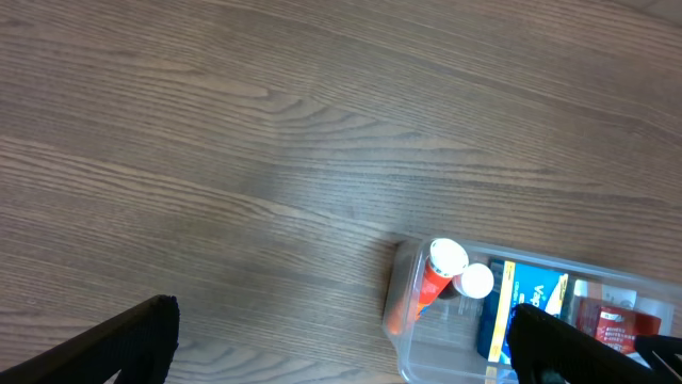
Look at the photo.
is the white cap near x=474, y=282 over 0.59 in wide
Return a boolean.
true

